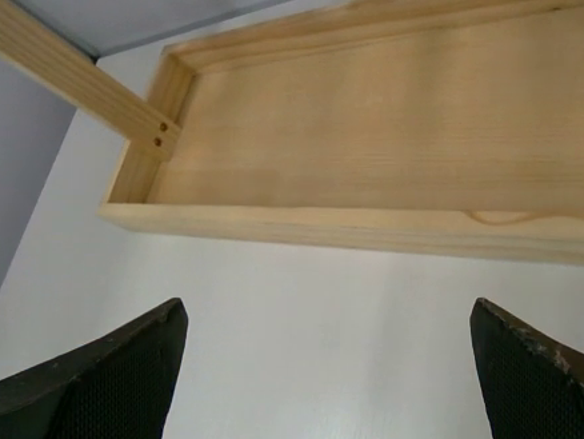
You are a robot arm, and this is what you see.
How distant is the surface at (224, 418) from the surface at (439, 143)? Roughly is fine.
Answer:
12 in
If you measured straight from the surface at (294, 278) to the surface at (88, 52) with a ruler, what would you get? Roughly is fine.
Answer:
28 in
How far back from the lens is the surface at (128, 368)? Roughly is fine.
Answer:
4 in
Can you tell how far the surface at (224, 418) is from the camera? Roughly is fine.
Answer:
18 in
In terms of depth, which comes first from the camera: the surface at (439, 143) or the surface at (8, 434)?
Answer:
the surface at (8, 434)
Distance from camera: which is greater, the surface at (294, 278) or the surface at (88, 52)?
Answer:
the surface at (88, 52)
distance camera the surface at (402, 407)
Roughly is fine.
Answer:
14 in
How far is the surface at (402, 407) located from the surface at (128, 368)? Roughly is fine.
Answer:
12 in
